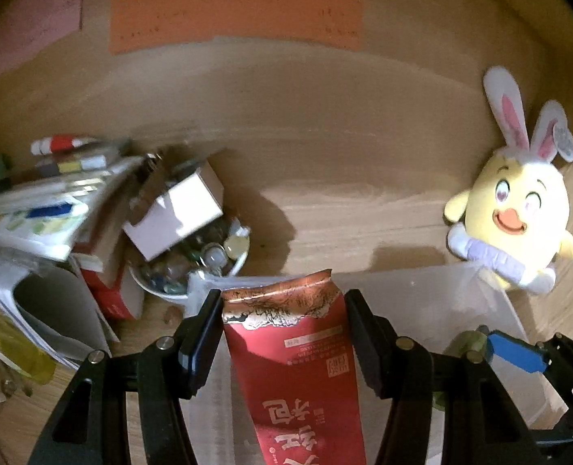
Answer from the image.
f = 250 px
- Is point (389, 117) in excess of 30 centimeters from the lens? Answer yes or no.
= No.
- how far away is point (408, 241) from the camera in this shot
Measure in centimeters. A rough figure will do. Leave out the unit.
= 31
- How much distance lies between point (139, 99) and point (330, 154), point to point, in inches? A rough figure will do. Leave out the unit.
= 7
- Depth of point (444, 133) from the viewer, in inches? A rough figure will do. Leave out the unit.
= 9
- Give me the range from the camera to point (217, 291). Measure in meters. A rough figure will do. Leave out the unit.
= 0.11
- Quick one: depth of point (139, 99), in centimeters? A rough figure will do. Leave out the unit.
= 16
